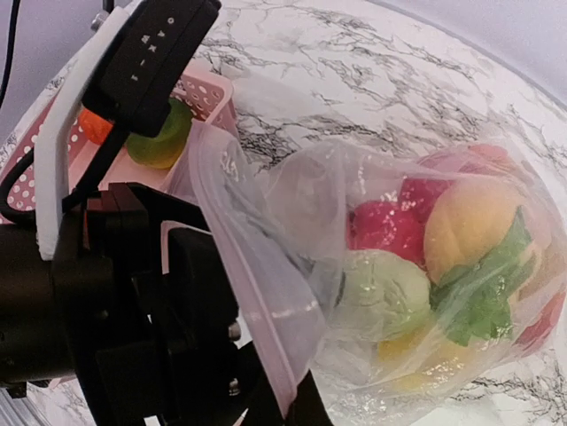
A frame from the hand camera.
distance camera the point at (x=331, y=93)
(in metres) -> 0.318 m or so.
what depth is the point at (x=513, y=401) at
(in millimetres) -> The depth is 196 mm.
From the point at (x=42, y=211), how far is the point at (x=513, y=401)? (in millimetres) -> Around 378 mm, point to point.
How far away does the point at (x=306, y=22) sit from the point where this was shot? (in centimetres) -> Looks like 36.2 cm.
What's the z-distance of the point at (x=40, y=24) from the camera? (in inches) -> Around 13.6 in.
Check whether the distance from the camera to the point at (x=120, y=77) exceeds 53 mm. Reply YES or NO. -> YES
